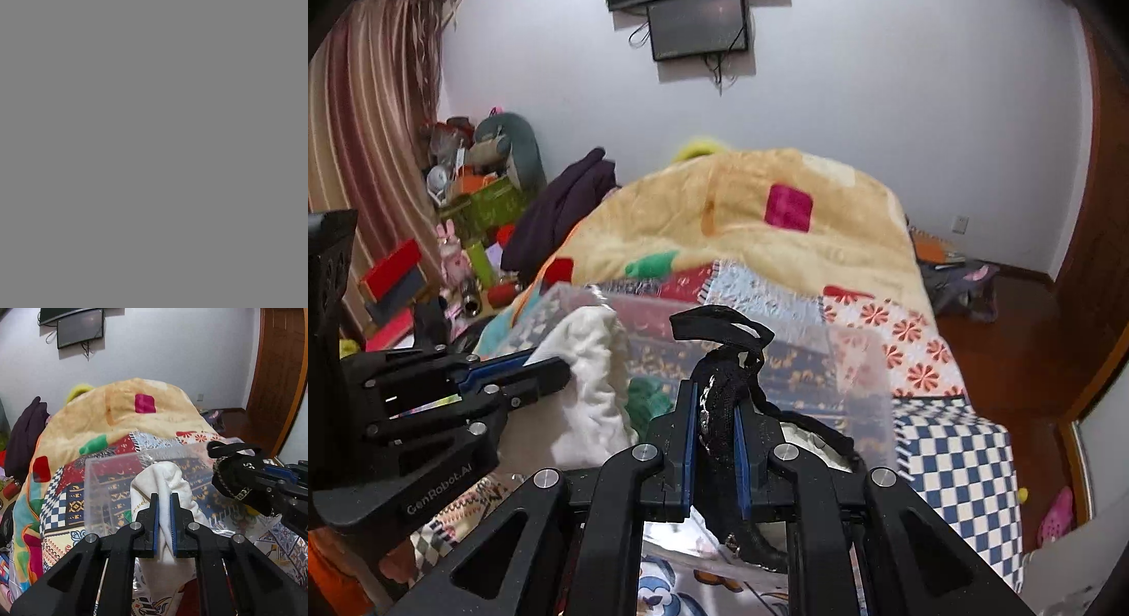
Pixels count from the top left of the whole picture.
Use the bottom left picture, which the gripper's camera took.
The white cloth pouch at 163,478 has a depth from the camera of 12.3 centimetres.
The point at 137,499 has a depth from the camera of 12.5 centimetres.
The point at 213,520 has a depth from the camera of 19.0 centimetres.
The point at 219,436 has a depth from the camera of 47.2 centimetres.
The point at 141,392 has a depth from the camera of 54.7 centimetres.
The point at 194,373 has a depth from the camera of 132.8 centimetres.
